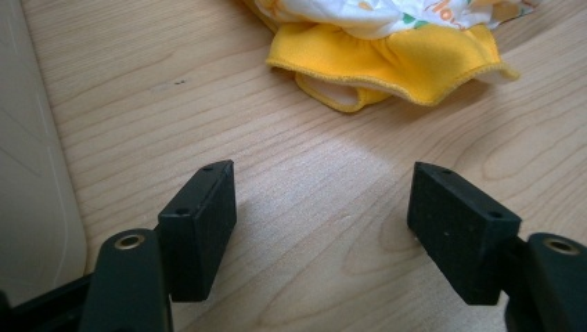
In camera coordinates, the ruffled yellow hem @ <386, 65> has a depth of 12 centimetres.
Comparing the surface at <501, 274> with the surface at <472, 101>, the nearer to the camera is the surface at <501, 274>.
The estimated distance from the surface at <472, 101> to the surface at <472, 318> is 9 centimetres.
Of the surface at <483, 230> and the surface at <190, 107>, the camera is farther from the surface at <190, 107>.
